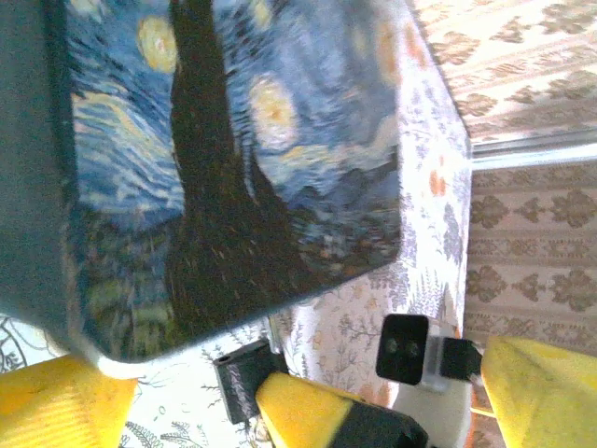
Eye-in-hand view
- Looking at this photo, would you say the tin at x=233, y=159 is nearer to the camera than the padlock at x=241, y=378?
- yes
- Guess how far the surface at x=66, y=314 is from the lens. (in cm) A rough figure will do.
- 7 centimetres
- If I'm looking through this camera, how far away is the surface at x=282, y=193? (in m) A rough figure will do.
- 0.12 metres
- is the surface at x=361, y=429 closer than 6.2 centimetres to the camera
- no
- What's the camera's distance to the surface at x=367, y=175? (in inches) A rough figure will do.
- 7 inches
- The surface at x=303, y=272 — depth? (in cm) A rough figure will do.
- 13 centimetres
